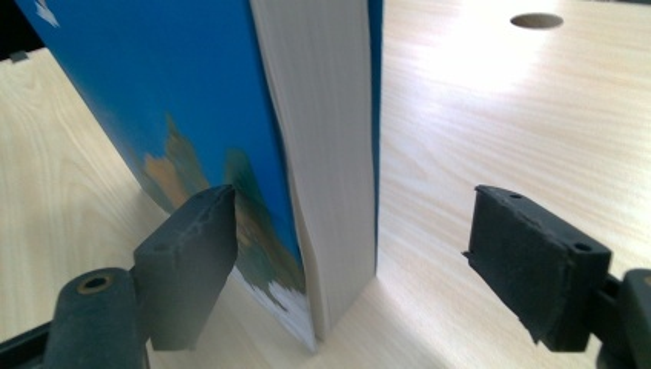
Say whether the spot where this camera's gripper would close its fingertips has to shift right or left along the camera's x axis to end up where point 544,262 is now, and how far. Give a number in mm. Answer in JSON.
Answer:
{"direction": "right", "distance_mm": 35}

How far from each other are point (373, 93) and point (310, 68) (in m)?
0.027

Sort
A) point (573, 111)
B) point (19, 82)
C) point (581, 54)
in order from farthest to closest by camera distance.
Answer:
point (19, 82), point (581, 54), point (573, 111)

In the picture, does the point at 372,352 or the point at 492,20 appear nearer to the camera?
the point at 372,352

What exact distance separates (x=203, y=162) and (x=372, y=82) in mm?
64

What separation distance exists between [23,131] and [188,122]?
309 mm

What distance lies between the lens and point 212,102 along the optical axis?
0.088 m

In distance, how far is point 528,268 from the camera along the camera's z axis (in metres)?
0.072

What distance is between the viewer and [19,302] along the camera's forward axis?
0.554 ft

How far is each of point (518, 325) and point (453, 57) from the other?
25.2 cm

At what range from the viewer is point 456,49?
322 mm

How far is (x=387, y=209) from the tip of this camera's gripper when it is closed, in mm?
79

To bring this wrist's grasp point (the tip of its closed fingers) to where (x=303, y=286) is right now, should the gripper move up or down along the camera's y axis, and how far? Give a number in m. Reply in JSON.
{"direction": "down", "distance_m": 0.028}

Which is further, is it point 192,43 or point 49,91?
point 49,91

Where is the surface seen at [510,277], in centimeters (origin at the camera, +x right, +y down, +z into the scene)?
(4.3, 2.2, 7.8)

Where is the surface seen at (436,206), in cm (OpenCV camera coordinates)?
(6.2, 1.2, 18.4)

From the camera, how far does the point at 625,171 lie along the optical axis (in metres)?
0.185

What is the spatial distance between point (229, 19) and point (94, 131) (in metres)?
0.290

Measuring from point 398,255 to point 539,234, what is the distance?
10.0 centimetres

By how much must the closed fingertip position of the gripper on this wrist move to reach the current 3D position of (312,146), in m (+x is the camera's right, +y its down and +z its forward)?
(-0.012, -0.016, -0.027)

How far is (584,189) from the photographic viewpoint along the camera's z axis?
0.179m

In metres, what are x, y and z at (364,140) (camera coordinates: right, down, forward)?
(0.012, -0.013, 0.102)

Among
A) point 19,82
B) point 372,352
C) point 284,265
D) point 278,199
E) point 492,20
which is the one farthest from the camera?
point 19,82

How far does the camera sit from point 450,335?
0.440 ft

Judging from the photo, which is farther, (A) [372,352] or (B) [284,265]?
(A) [372,352]

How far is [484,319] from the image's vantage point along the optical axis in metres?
0.137

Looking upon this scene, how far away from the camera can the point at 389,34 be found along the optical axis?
37.0 cm
